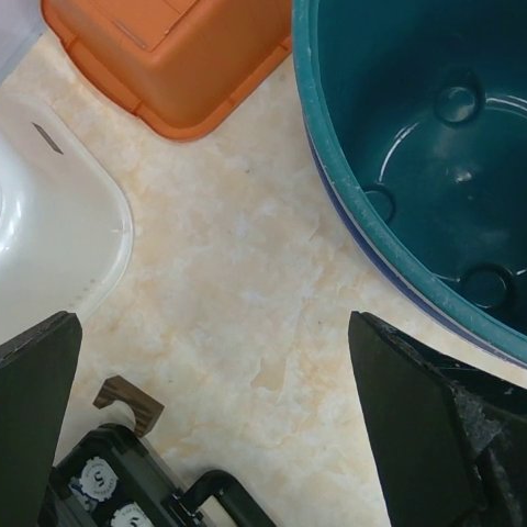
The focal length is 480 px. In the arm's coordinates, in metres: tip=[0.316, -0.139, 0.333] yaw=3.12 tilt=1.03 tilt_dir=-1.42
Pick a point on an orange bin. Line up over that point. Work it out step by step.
Orange bin: pixel (176, 57)
Where the gripper would land: (305, 328)
Offset right in the picture ≈ -0.093 m
Offset up in the picture ≈ 0.230 m
Picture right, in the arm's axes = (cos(yaw), sin(yaw)) = (cos(3.12), sin(3.12)) = (-1.000, 0.022)
Picture up, in the arm's axes = (-sin(yaw), cos(yaw)) = (-0.022, -1.000)
Move = offset right * picture right + offset up * picture up = -0.093 * (-1.000, 0.022) + 0.230 * (-0.022, -1.000) = (0.088, -0.232) m
Target = tip + move = (0.316, -0.139) + (0.088, -0.232) = (0.404, -0.371) m
Length of the move = sqrt(0.088^2 + (-0.232)^2) = 0.248 m
Lined up to begin with (within 0.02 m)? 0.248 >= 0.02, so no
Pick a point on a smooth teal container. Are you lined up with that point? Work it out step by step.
Smooth teal container: pixel (486, 104)
Where the gripper would land: (305, 328)
Offset right in the picture ≈ 0.157 m
Offset up in the picture ≈ 0.182 m
Picture right, in the arm's axes = (cos(yaw), sin(yaw)) = (cos(3.12), sin(3.12)) = (-1.000, 0.022)
Picture up, in the arm's axes = (-sin(yaw), cos(yaw)) = (-0.022, -1.000)
Move = offset right * picture right + offset up * picture up = 0.157 * (-1.000, 0.022) + 0.182 * (-0.022, -1.000) = (-0.161, -0.179) m
Target = tip + move = (0.316, -0.139) + (-0.161, -0.179) = (0.155, -0.318) m
Length of the move = sqrt((-0.161)^2 + (-0.179)^2) = 0.241 m
Lined up (within 0.02 m)? 0.241 >= 0.02, so no
